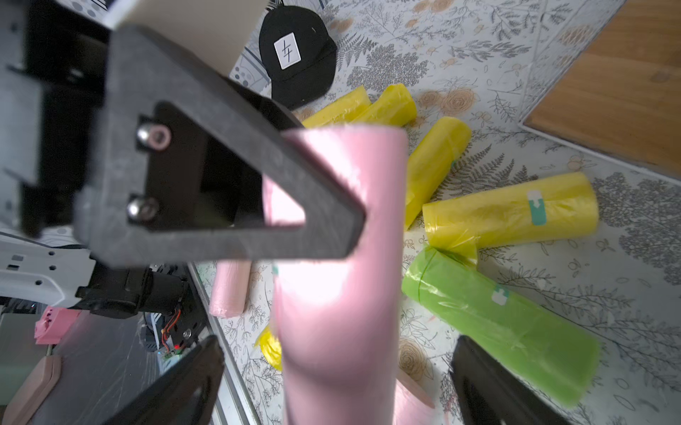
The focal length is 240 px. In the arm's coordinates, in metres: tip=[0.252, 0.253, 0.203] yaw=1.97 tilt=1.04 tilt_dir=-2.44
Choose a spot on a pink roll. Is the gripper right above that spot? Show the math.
Pink roll: at (338, 295)
Going straight down, the gripper lands at: (338, 348)
Offset right in the image ~ 0.014 m
Offset up in the image ~ 0.013 m
Image right, in the arm's axes = (cos(yaw), sin(yaw)) = (cos(1.97), sin(1.97)) = (-0.389, 0.921)
Image up, in the arm's axes = (-sin(yaw), cos(yaw)) = (-0.921, -0.389)
Move = offset right * image right + offset up * image up = 0.014 * (-0.389, 0.921) + 0.013 * (-0.921, -0.389) = (-0.017, 0.008) m
Goal = tip + move = (0.252, 0.253) + (-0.017, 0.008) = (0.235, 0.261) m
Length of the move = sqrt((-0.017)**2 + 0.008**2) = 0.019 m
Lined up (within 0.02 m)? 0.019 < 0.02, so yes
